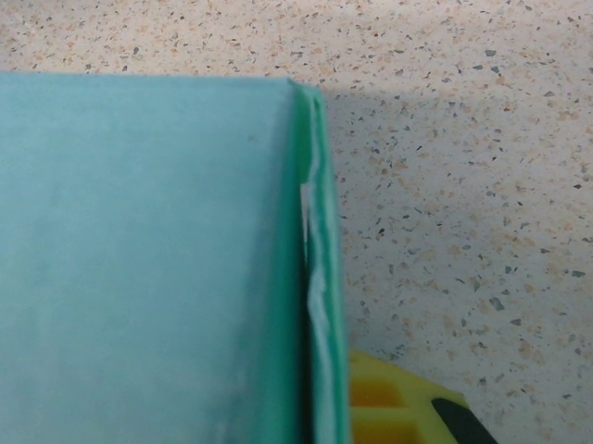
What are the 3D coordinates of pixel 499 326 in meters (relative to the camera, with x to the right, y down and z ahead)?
(0.066, 0.033, 0.117)

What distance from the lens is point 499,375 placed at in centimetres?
11.2

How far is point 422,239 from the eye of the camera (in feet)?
0.428

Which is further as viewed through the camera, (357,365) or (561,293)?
(561,293)

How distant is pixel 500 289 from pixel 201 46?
172mm

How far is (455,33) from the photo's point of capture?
159 millimetres

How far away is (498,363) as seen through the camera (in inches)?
4.46

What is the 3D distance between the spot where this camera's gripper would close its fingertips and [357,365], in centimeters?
2.0

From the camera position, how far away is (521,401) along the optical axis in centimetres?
10.9

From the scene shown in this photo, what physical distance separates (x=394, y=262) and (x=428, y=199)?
0.028 m

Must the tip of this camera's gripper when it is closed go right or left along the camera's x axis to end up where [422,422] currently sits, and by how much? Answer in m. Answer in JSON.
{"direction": "right", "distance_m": 0.018}

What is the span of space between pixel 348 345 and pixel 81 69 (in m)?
0.191

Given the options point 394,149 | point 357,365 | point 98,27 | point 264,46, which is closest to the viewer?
point 357,365

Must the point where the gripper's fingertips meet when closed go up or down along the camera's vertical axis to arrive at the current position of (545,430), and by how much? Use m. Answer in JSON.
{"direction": "down", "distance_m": 0.026}

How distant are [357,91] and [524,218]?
0.083 meters

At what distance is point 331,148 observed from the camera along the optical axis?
0.149 m

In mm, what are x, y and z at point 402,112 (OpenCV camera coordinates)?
(43, -47, 150)

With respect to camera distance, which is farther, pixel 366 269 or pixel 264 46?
pixel 264 46

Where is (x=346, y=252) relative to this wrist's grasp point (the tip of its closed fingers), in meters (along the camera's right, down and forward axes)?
(0.017, -0.025, 0.040)

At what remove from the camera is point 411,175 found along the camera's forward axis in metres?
0.139

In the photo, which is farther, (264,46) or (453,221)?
(264,46)

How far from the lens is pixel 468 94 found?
5.81 inches

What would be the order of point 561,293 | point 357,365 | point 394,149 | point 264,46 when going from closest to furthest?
point 357,365 → point 561,293 → point 394,149 → point 264,46

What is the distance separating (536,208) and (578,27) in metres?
0.086

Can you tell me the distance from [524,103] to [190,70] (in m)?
0.149

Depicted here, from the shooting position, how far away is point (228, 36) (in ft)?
0.590

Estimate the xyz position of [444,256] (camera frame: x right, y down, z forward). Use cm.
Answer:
(5.2, 1.1, 12.7)
